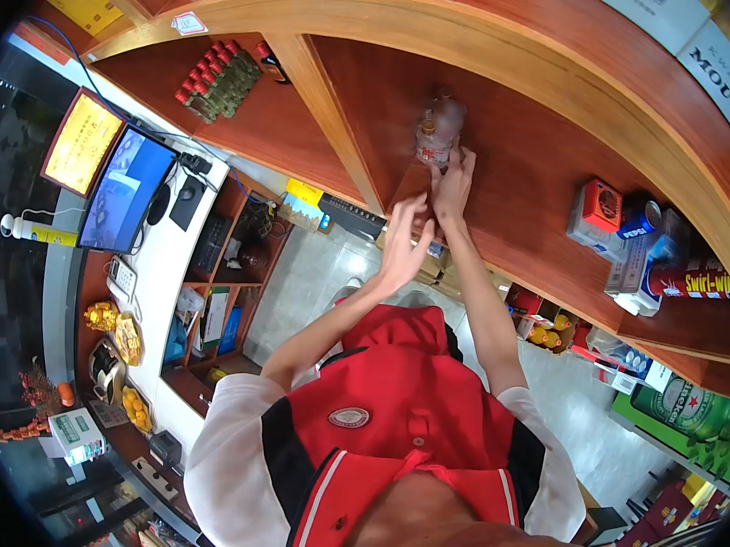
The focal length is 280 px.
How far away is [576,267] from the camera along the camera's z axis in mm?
475

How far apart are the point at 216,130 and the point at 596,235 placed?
39.07 inches

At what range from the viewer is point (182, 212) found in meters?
0.92

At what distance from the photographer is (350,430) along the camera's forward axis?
0.849ft

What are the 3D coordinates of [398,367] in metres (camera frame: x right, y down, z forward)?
(0.045, 0.133, 0.378)

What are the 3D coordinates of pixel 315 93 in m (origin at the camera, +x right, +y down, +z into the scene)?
(-0.039, -0.135, 0.178)

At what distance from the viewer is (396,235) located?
0.43 m

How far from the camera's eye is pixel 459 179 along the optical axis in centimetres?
45.5

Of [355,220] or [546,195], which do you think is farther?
[355,220]

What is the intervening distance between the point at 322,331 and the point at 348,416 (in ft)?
0.62

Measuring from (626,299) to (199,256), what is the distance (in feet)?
4.46

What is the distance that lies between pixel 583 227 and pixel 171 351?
1481mm

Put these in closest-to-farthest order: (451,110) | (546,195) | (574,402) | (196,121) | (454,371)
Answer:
(454,371), (451,110), (546,195), (196,121), (574,402)

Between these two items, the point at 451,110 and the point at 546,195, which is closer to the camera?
the point at 451,110

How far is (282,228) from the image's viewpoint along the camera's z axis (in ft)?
5.25

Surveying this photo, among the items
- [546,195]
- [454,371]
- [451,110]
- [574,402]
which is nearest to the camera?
[454,371]

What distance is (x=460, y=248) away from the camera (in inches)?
18.10

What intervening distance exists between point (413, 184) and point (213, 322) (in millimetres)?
1197

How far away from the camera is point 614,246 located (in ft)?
1.35

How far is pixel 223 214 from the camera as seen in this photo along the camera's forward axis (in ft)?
3.49

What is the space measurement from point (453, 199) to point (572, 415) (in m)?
1.87

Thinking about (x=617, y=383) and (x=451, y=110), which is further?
(x=617, y=383)

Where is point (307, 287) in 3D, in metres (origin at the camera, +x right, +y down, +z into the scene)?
(-0.333, 0.081, 1.618)
